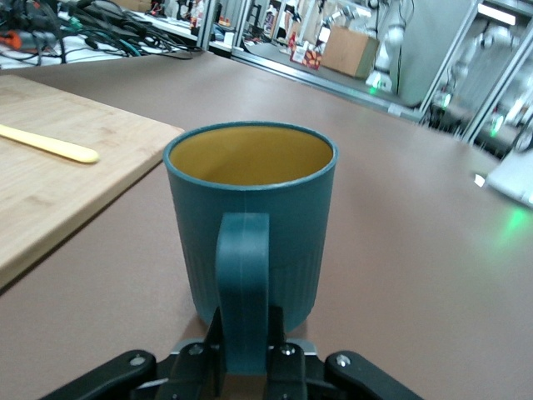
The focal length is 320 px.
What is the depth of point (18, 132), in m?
0.289
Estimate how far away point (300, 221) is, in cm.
12.3
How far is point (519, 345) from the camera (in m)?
0.278
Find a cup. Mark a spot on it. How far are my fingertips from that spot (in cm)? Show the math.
Where the fingertips would meet: at (248, 325), depth ≈ 16.4 cm
Cup: at (260, 239), depth ≈ 10.5 cm
Forward = object depth - fingertip depth = 10.5 - 16.4 = -5.9 cm
Right of the fingertips ≈ 0.7 cm
Down from the fingertips ≈ -5.1 cm
Distance = sqrt(forward^2 + right^2 + down^2) = sqrt((-5.9)^2 + 0.7^2 + (-5.1)^2) = 7.8 cm
